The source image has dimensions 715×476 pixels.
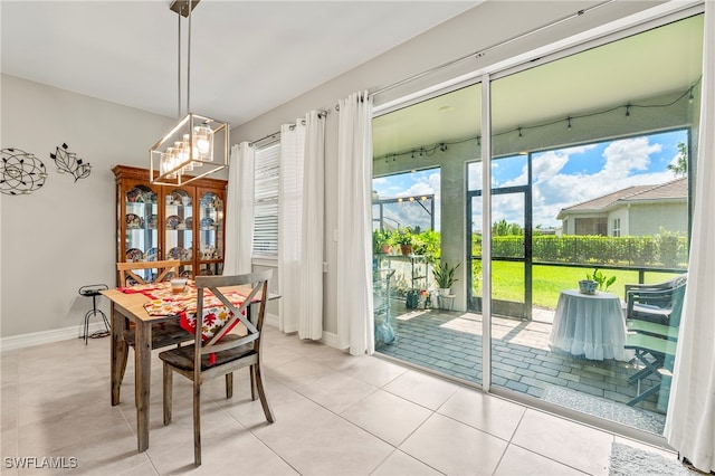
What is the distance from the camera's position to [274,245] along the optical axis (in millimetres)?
4270

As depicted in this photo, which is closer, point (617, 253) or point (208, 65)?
point (617, 253)

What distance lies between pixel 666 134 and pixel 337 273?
2.62 meters

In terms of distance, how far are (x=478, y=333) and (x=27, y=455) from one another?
290 centimetres

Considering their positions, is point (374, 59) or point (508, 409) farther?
point (374, 59)

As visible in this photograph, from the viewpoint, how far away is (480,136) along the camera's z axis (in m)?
2.44

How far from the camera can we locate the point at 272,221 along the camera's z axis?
4277mm

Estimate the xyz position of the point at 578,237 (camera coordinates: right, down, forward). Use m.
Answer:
(1.47, 0.00, 2.08)

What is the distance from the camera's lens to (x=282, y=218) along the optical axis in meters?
3.78

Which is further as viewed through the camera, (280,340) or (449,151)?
(280,340)

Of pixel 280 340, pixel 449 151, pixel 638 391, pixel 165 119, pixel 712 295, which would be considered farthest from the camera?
pixel 165 119

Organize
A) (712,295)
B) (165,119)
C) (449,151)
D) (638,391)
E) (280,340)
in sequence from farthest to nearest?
(165,119)
(280,340)
(449,151)
(638,391)
(712,295)

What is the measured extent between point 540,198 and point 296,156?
2.64 m

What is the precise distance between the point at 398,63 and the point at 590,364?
2.79 metres

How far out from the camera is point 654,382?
184cm

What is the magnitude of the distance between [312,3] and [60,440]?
324cm

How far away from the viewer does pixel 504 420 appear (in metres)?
2.00

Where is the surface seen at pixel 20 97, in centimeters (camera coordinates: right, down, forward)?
(-363, -151, 337)

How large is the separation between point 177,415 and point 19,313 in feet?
9.00

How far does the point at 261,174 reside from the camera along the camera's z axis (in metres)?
4.46

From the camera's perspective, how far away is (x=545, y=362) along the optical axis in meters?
2.23

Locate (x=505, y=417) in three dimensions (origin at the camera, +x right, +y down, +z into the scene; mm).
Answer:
(966, 1170, 2035)

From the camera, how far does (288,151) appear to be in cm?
379
